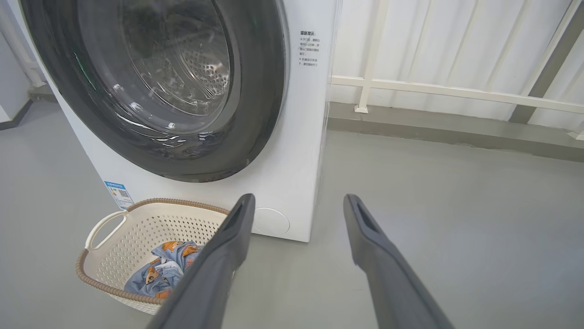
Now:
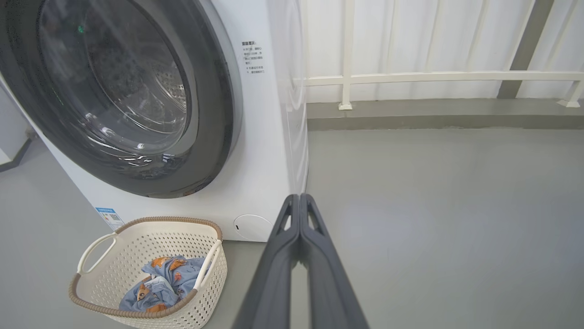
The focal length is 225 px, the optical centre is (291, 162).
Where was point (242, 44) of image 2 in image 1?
[301, 33]
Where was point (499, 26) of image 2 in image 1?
[523, 51]
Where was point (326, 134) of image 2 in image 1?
[339, 134]
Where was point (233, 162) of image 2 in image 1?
[263, 153]
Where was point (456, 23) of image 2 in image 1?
[482, 41]
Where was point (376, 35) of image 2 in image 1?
[402, 42]
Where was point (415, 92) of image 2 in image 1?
[430, 104]
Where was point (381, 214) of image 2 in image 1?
[392, 223]
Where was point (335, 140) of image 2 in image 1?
[347, 142]
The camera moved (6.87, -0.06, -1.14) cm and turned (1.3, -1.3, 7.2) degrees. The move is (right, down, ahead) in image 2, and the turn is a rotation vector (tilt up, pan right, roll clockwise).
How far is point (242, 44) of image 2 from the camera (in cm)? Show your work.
Match in image 1: (301, 33)
Lens distortion: small
Without the rotation = (301, 33) rotated by (-1.3, 1.3, -7.2) degrees = (290, 39)
Disparity in x = 290 - 242 = 48 px
Pixels from centre = 290 - 291 = -1 px
Depth = (focal length * move right - pixels from centre * move ahead) / disparity = (225 * 6.87 - (-1) * (-1.14)) / 48 = (1545.75 - 1.14) / 48 = 1544.61 / 48 = 32.2 cm
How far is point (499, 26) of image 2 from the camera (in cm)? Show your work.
Match in image 1: (523, 51)
Lens distortion: too large to triangulate
Depth by eye: about 94.3 cm
